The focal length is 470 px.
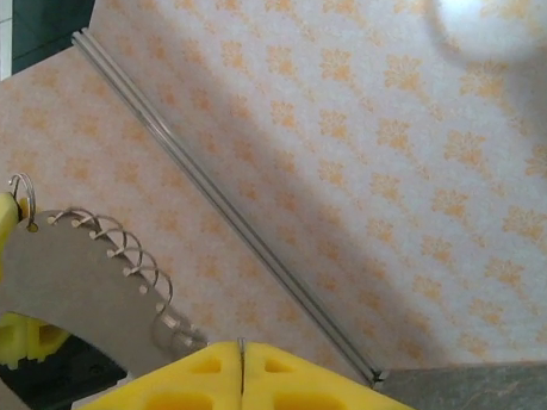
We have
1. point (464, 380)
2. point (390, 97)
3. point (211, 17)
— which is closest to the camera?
point (390, 97)

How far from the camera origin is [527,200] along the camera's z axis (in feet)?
1.91

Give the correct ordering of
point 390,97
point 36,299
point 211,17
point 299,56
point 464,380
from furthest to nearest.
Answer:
point 464,380
point 211,17
point 299,56
point 390,97
point 36,299

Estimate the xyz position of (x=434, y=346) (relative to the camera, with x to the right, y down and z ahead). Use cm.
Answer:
(28.8, 25.3, 85.9)

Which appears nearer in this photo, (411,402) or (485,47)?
(485,47)

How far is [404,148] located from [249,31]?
11.10 inches

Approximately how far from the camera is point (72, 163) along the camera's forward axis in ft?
2.81

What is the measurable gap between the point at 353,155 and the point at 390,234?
0.483ft

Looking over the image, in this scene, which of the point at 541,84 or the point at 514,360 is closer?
the point at 541,84

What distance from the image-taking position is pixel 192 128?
914 millimetres

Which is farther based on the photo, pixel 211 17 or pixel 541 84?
pixel 211 17

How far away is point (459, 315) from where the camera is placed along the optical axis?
2.540ft

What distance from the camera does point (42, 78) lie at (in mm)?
876

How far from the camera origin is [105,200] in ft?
2.84

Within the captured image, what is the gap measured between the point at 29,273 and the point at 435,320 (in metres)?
0.76

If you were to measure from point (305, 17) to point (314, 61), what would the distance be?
0.202 feet

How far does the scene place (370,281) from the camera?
2.833 ft

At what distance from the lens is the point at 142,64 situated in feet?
2.92

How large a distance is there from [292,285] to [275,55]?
49.5 cm

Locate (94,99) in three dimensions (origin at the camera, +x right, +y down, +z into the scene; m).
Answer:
(-0.362, -0.214, 0.916)

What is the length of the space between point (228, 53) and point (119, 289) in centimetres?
63.1

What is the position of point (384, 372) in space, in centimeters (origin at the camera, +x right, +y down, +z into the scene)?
(22.8, 34.6, 98.6)

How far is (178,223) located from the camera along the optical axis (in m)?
0.93
